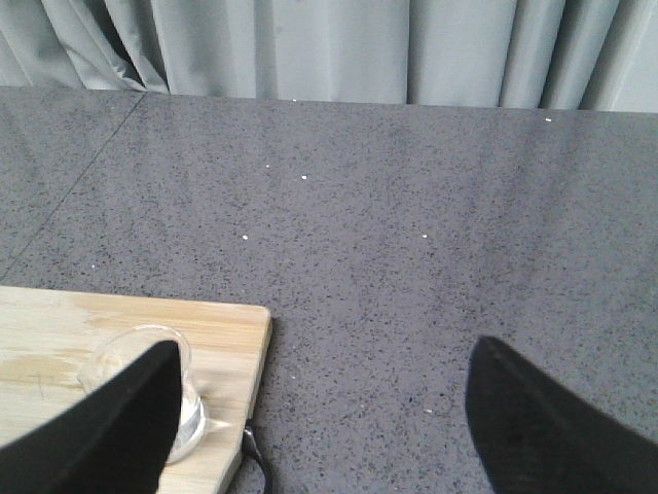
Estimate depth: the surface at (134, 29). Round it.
Close to 23 inches.
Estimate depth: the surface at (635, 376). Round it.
Close to 13 inches.
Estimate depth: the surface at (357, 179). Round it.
Close to 20 inches.
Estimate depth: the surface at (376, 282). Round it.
Close to 15 inches.
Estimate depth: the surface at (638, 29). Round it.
Close to 22 inches.
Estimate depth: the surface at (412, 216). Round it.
Close to 18 inches.
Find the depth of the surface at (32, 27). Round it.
Around 23 inches.
